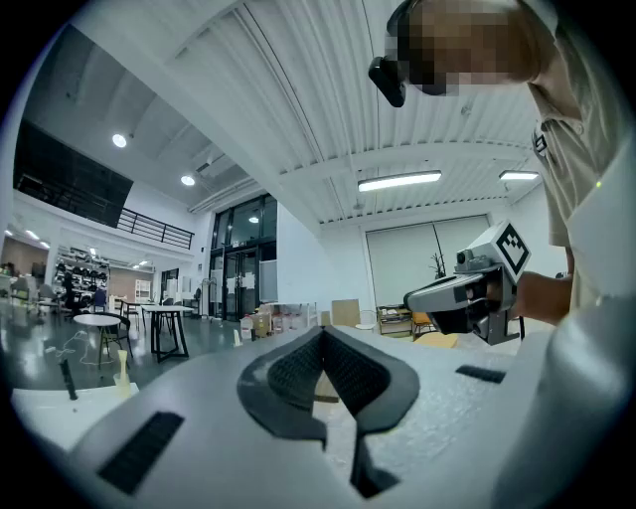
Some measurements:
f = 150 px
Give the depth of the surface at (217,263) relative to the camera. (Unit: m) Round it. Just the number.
5.45
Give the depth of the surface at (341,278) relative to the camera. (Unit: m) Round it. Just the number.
3.52
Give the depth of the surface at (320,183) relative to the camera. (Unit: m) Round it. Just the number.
2.31
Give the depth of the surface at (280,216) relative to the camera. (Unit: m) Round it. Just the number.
4.40
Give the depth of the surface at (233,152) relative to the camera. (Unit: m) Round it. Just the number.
1.26
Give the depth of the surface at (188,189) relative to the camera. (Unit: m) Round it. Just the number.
5.01
